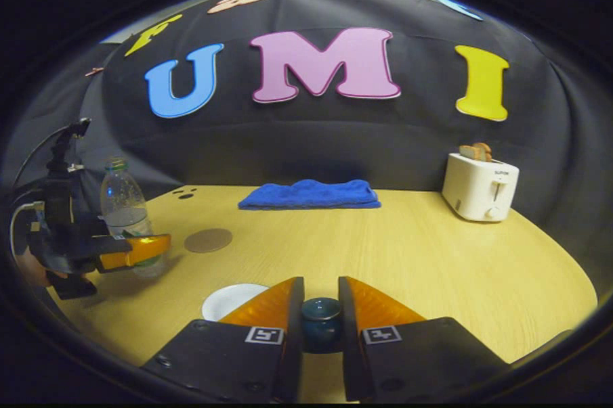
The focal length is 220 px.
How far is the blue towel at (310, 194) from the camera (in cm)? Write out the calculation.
True size ≈ 34.2 cm
Opposite edges: (248, 195), (374, 193)
Size in the image = √((374 - 248)² + (195 - 193)²) = 126 px
Distance = focal length × true size / size in the image = 220 × 34.2 / 126 = 59.7 cm
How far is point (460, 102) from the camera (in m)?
0.445
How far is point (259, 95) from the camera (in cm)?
50.7
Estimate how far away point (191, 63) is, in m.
0.447
